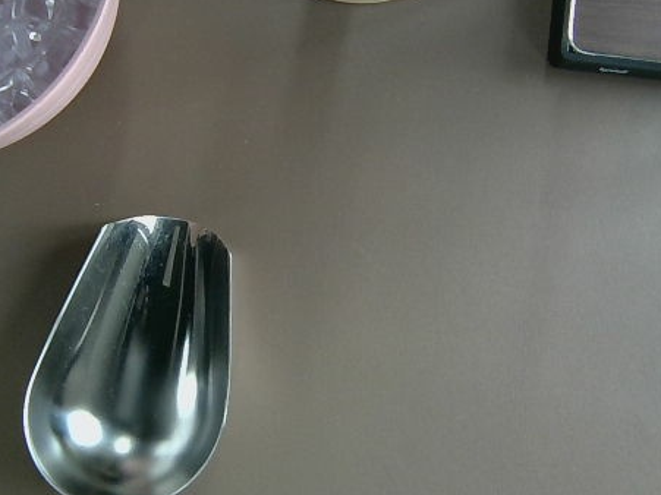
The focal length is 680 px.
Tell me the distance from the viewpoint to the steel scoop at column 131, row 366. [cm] 34.8cm
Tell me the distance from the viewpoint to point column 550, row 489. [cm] 38.2cm
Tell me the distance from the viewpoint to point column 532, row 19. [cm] 39.1cm
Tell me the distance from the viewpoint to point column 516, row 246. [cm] 38.5cm
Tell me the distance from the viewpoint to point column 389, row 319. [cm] 37.9cm
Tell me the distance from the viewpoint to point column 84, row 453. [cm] 33.6cm
